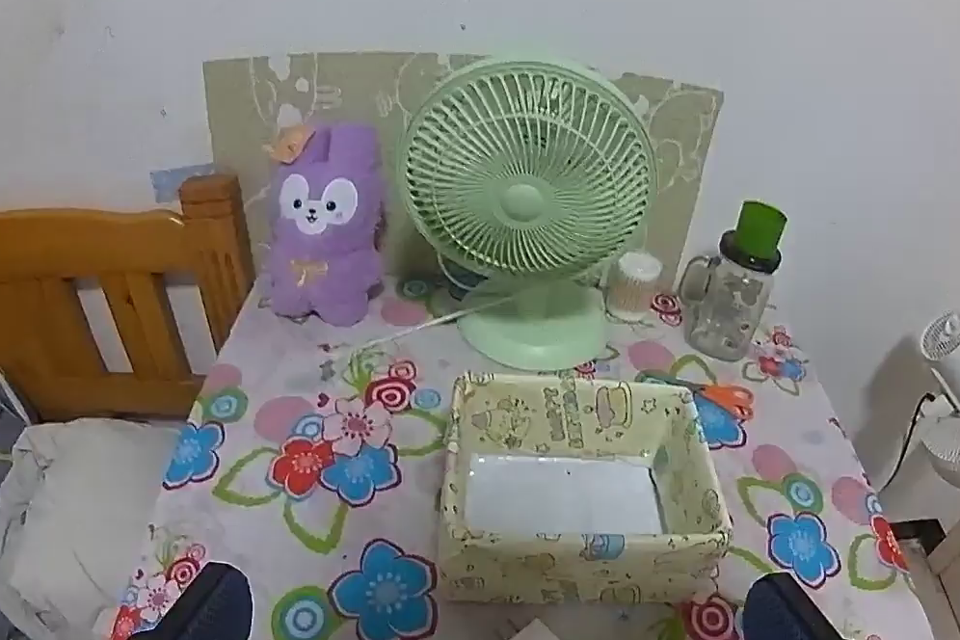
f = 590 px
If the two objects switched spots, which would shift left in the camera's view, the purple plush rabbit at (323, 256) or the green desk fan at (526, 166)?
the green desk fan

A sideways reach starts at the purple plush rabbit at (323, 256) and ends at the green desk fan at (526, 166). Which image direction is that, left or right?
right

